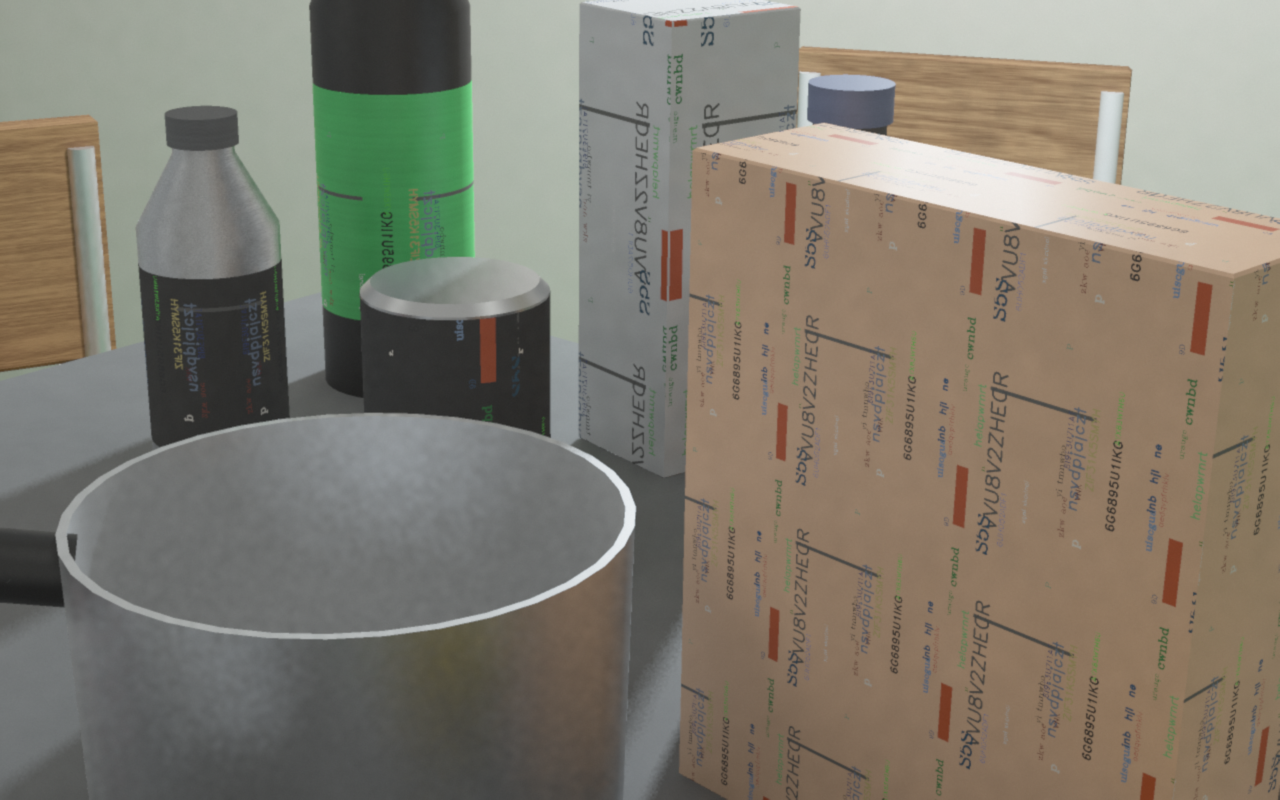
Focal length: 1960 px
<question>Which of the bottle at (210,286) or the point at (566,211) is the shorter distance from the camera?</question>
<answer>The bottle at (210,286).</answer>
<question>What's the as-the-crow-flies distance from the point at (755,522) to the bottle at (210,286), in millimeters? Roughly is fine.</question>
<answer>Roughly 334mm.</answer>
<question>Could you estimate how far the pot at (336,567) is from the camera, in millimeters? Roughly is fine.</question>
<answer>Roughly 678mm.</answer>
<question>what is distance of the box at (642,193) to the camera
Report lengths in millimeters. Roughly is fine.</question>
<answer>Roughly 837mm.</answer>
